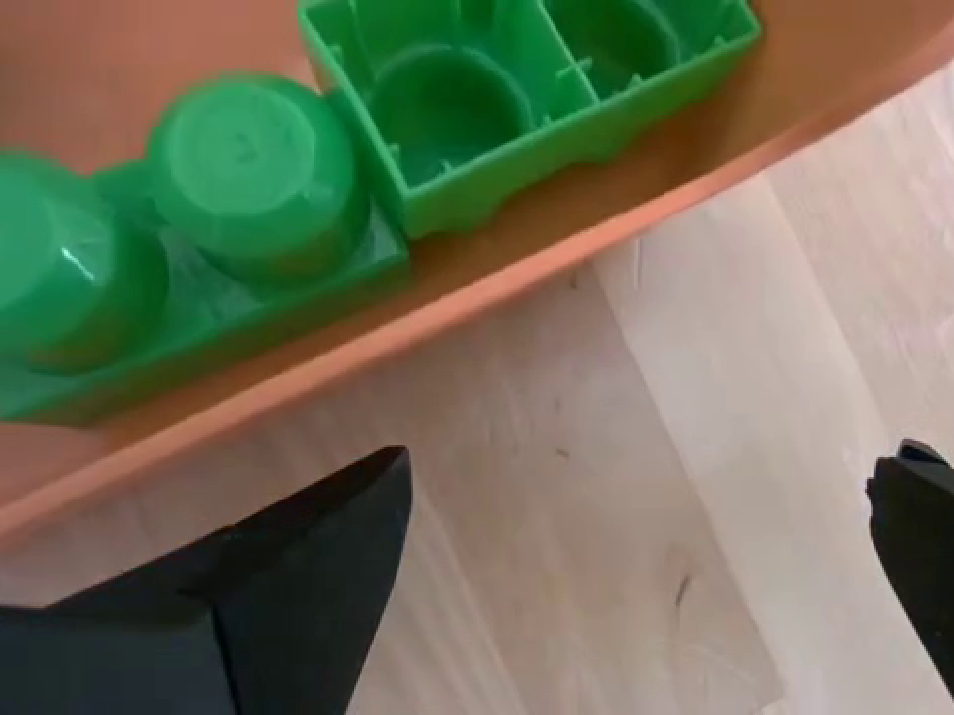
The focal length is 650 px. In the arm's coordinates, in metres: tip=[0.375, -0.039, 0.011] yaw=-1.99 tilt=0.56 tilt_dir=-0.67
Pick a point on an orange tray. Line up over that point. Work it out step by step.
Orange tray: pixel (84, 62)
Spot straight below the gripper: (610, 470)
Gap right in the picture ~ -0.099 m
Gap up in the picture ~ 0.074 m
Picture right, in the arm's axes = (cos(yaw), sin(yaw)) = (cos(-1.99), sin(-1.99)) = (-0.407, -0.913)
Picture up, in the arm's axes = (-sin(yaw), cos(yaw)) = (0.913, -0.407)
Move = gap right * picture right + gap up * picture up = -0.099 * (-0.407, -0.913) + 0.074 * (0.913, -0.407) = (0.108, 0.060) m
Goal = tip + move = (0.375, -0.039) + (0.108, 0.060) = (0.483, 0.021) m
Distance to move = sqrt(0.108**2 + 0.060**2) = 0.124 m
Lined up to begin with (within 0.02 m)? 0.124 >= 0.02, so no
